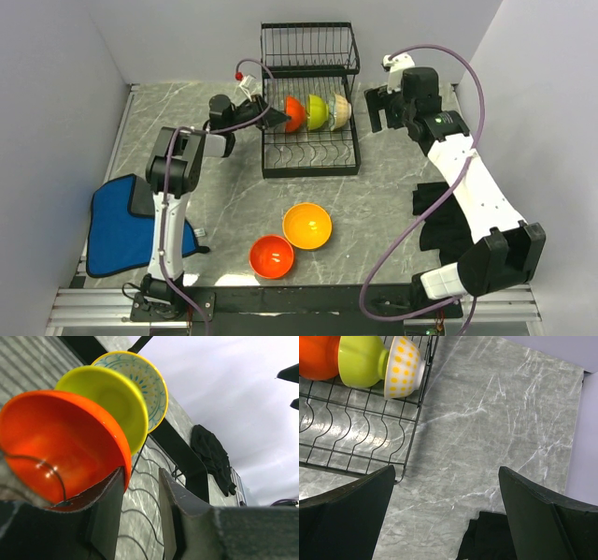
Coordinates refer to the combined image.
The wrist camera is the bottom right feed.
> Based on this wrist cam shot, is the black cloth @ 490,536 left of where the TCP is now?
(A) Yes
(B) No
B
